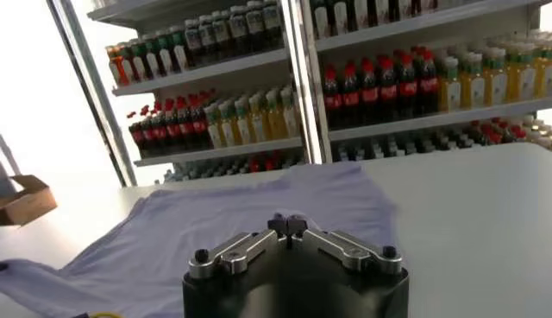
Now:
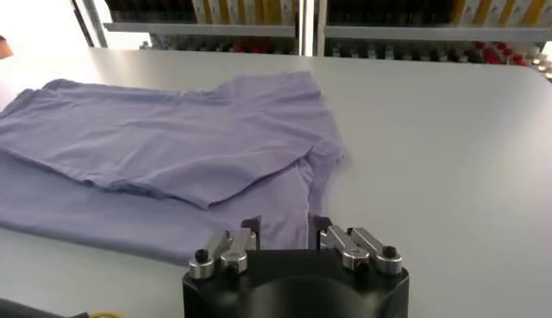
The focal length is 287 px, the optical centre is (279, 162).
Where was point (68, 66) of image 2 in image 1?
[104, 207]
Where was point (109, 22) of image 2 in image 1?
[138, 159]
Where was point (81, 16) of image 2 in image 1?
[115, 159]
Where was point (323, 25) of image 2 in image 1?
[325, 131]
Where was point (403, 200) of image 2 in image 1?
[450, 304]
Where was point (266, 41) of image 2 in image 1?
[276, 153]
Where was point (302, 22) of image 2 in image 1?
[306, 131]
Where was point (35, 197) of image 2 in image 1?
out of view
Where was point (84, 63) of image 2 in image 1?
[118, 203]
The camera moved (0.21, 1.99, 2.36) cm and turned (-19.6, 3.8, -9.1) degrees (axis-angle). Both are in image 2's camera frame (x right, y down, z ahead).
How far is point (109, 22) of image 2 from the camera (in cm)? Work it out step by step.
In image 1: (138, 159)
Lens distortion: small
Without the rotation = (138, 159) rotated by (19.6, -3.8, 9.1) degrees = (112, 27)
Shift in y = 27 - 22 = 5 px, too small to triangulate
Depth by eye: about 126.5 cm
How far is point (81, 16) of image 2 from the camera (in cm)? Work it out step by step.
In image 1: (115, 159)
Lens distortion: small
Without the rotation = (115, 159) rotated by (19.6, -3.8, 9.1) degrees = (85, 22)
Shift in y = 22 - 16 = 6 px, too small to triangulate
Depth by eye: about 118.7 cm
